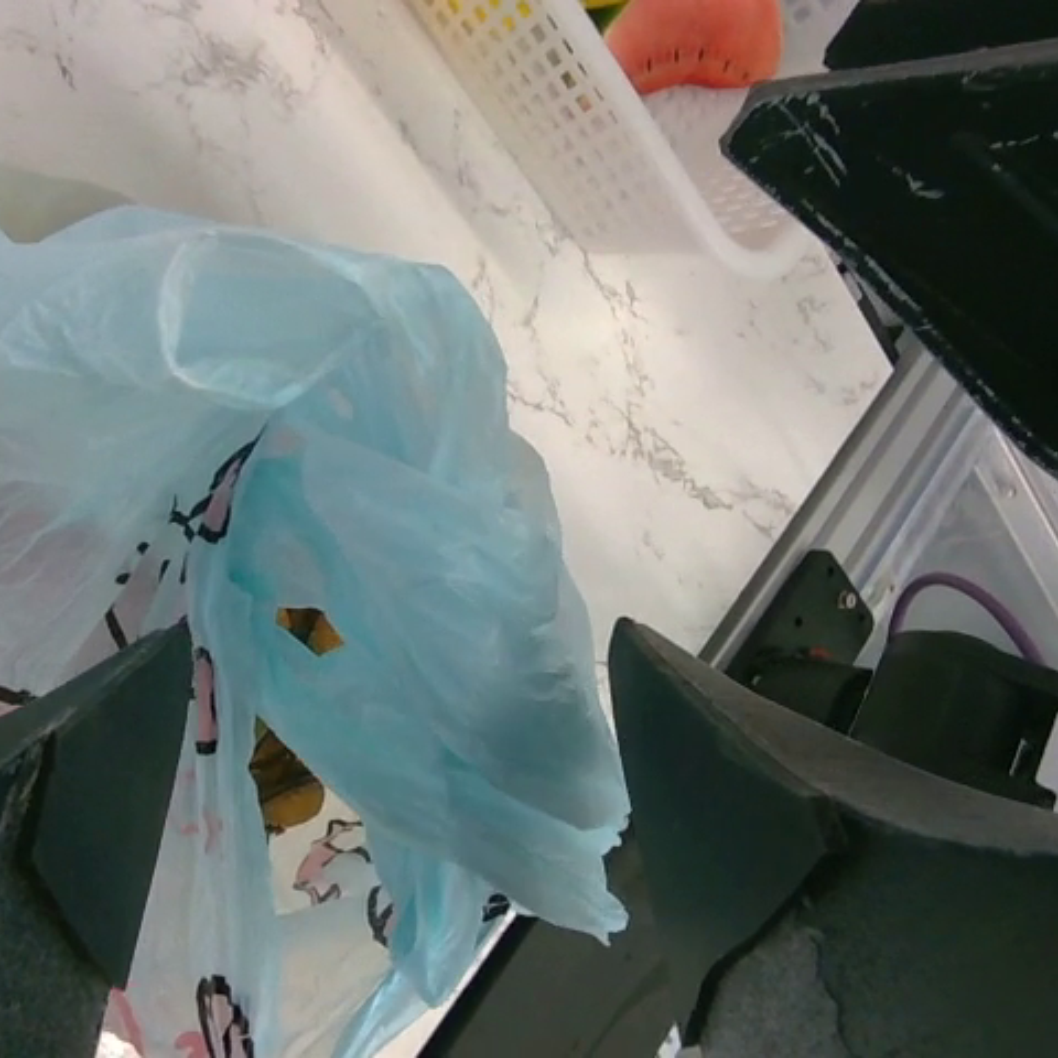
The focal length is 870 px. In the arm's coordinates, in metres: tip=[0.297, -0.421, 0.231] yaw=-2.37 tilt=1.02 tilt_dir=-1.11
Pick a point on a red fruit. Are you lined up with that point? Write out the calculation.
Red fruit: at (664, 42)
Spot straight below the gripper: (395, 640)
Error right in the picture ~ 0.235 m
Error up in the picture ~ 0.280 m
Picture right, in the arm's axes = (cos(yaw), sin(yaw)) = (cos(-2.37), sin(-2.37)) = (-0.717, -0.697)
Picture up, in the arm's axes = (-sin(yaw), cos(yaw)) = (0.697, -0.717)
Move = error right * picture right + error up * picture up = 0.235 * (-0.717, -0.697) + 0.280 * (0.697, -0.717) = (0.027, -0.365) m
New position = tip + move = (0.297, -0.421) + (0.027, -0.365) = (0.324, -0.786) m
Length of the move = sqrt(0.027**2 + (-0.365)**2) = 0.366 m
Lined up (within 0.02 m)? 0.366 >= 0.02, so no
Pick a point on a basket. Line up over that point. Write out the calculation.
Basket: at (629, 170)
Spot straight below the gripper: (395, 640)
Error right in the picture ~ 0.166 m
Error up in the picture ~ 0.176 m
Picture right, in the arm's axes = (cos(yaw), sin(yaw)) = (cos(-2.37), sin(-2.37)) = (-0.717, -0.697)
Picture up, in the arm's axes = (-sin(yaw), cos(yaw)) = (0.697, -0.717)
Move = error right * picture right + error up * picture up = 0.166 * (-0.717, -0.697) + 0.176 * (0.697, -0.717) = (0.004, -0.242) m
New position = tip + move = (0.297, -0.421) + (0.004, -0.242) = (0.301, -0.663) m
Length of the move = sqrt(0.004**2 + (-0.242)**2) = 0.242 m
Already lined up (within 0.02 m)? 0.242 >= 0.02, so no
